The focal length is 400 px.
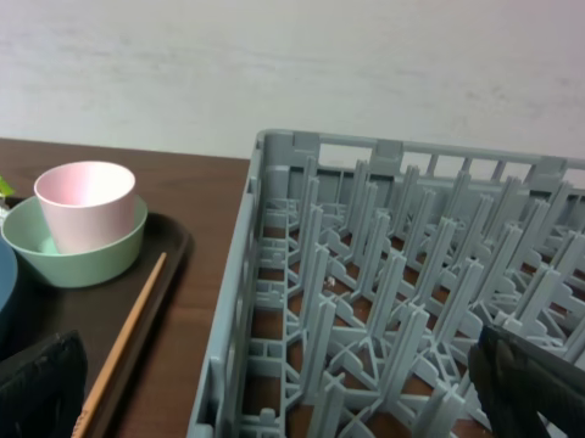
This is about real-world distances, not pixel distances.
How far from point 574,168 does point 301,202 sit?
0.31m

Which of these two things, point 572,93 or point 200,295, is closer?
point 200,295

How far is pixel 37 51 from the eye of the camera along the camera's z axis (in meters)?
0.52

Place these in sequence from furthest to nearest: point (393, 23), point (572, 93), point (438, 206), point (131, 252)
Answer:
point (572, 93) → point (393, 23) → point (438, 206) → point (131, 252)

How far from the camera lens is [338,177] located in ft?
1.50

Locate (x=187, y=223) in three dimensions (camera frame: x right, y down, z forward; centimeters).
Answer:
(-11.8, 0.5, 43.5)

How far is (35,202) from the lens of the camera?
34.8 cm

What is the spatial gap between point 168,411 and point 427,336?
0.20 metres

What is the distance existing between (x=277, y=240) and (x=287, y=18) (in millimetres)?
301

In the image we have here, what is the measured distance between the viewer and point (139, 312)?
30.6cm

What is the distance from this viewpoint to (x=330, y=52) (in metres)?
0.53

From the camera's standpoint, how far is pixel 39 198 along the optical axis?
0.938ft

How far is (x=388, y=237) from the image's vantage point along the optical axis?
1.503 feet

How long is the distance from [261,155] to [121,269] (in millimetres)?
166

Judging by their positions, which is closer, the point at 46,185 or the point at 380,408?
the point at 380,408

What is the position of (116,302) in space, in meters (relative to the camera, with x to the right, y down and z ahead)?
(-0.146, 0.069, 0.319)

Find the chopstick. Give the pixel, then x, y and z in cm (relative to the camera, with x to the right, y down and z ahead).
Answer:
[123,335], at (-12.5, 8.6, 28.5)

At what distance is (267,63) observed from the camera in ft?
1.76
